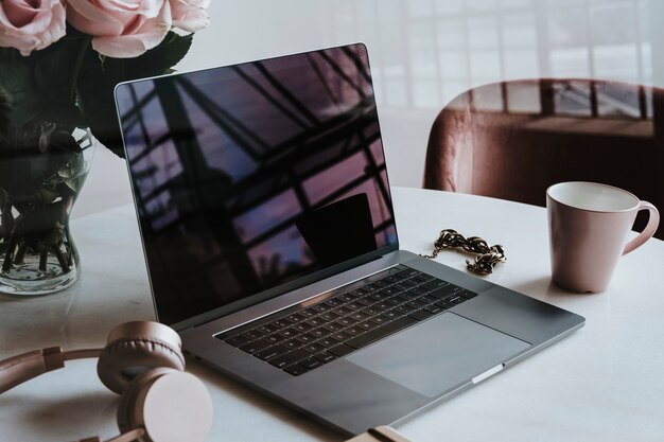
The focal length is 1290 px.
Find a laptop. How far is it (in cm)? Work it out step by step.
Pixel: (307, 244)
Edge pixels: (128, 82), (459, 390)
Span in pixels = √((459 − 128)² + (390 − 82)²) = 452 px
Physical span ≈ 44.8 cm
Depth = focal length × physical span ÷ span in pixels = 1290 × 44.8 ÷ 452 = 127.9 cm
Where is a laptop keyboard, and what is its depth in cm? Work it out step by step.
Pixel: (345, 320)
Edge pixels: (217, 337), (474, 293)
Span in pixels = √((474 − 217)² + (337 − 293)²) = 261 px
Physical span ≈ 25.2 cm
Depth = focal length × physical span ÷ span in pixels = 1290 × 25.2 ÷ 261 = 124.6 cm
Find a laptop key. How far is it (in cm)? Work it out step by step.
Pixel: (380, 332)
Edge pixels: (348, 346), (414, 319)
Span in pixels = √((414 − 348)² + (346 − 319)²) = 71 px
Physical span ≈ 6.7 cm
Depth = focal length × physical span ÷ span in pixels = 1290 × 6.7 ÷ 71 = 121.7 cm
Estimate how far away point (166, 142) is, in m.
1.243
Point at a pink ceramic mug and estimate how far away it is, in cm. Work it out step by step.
Pixel: (592, 232)
Edge pixels: (562, 287), (615, 188)
Span in pixels = √((615 − 562)² + (287 − 188)²) = 112 px
Physical span ≈ 11.5 cm
Depth = focal length × physical span ÷ span in pixels = 1290 × 11.5 ÷ 112 = 132.5 cm
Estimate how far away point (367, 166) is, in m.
1.406
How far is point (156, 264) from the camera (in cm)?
122.9
